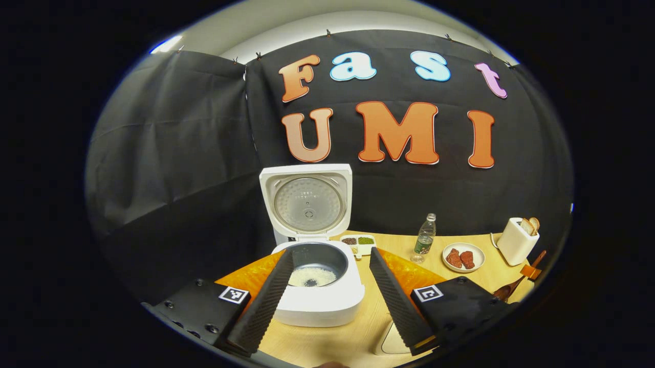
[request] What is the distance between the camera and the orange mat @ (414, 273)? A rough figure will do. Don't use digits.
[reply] Eighty-seven millimetres
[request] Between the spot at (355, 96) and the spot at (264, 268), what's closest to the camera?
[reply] The spot at (264, 268)
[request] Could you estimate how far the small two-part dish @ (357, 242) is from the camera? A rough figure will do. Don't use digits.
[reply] Six hundred seventy millimetres
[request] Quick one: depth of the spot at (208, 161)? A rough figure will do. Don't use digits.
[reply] Six hundred twenty-eight millimetres
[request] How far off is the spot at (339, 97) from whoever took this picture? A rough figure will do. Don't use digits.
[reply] Six hundred sixty-two millimetres
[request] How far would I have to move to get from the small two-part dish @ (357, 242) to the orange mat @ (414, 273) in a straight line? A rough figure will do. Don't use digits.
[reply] Six hundred twenty-four millimetres
